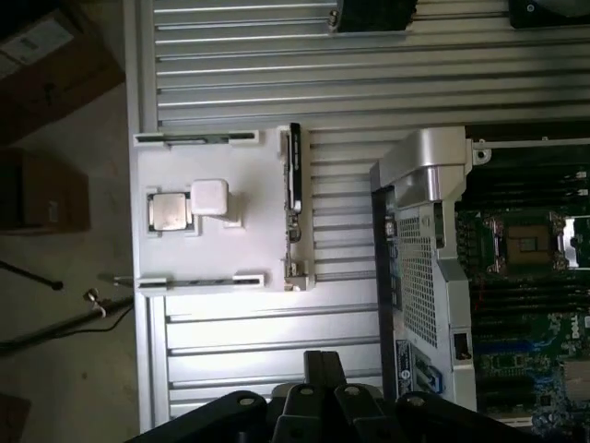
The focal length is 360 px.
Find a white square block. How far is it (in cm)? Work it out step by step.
Location: (209, 194)
Opposite edges: (191, 197), (228, 197)
Size in the image = 228 − 191 = 37 px
Physical size ≈ 2.9 cm
Distance = focal length × physical size ÷ size in the image = 360 × 2.9 ÷ 37 = 28.2 cm
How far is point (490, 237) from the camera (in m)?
0.43
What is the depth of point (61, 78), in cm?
113.1
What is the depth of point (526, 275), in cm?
42.7
